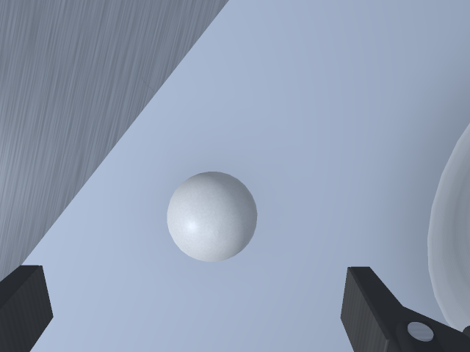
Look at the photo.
**Question:** Left of the end effector or right of it, where's point column 138, row 111?
**Answer:** Left

**Question:** Please tell me if, in the camera image, the end effector must shift up or down to be aimed at point column 138, row 111.
**Answer:** Up

**Question:** Approach-axis distance from fingertips to the ball, please.
**Answer:** 4.9 centimetres

**Question:** How much more must the gripper move forward for its fingers to be level with point column 138, row 111?
**Answer:** 9.2 centimetres

**Question:** How far laterally do the gripper fingers have to travel to be aligned with point column 380, row 91?
**Answer:** Right: 8.9 centimetres

**Question:** If the gripper moves 30 centimetres in the direction it points, is it still short of point column 380, row 91, or not? Reply YES or NO.
**Answer:** NO

**Question:** Figure out the distance from the fingertips to point column 257, row 290.
**Answer:** 11.2 centimetres

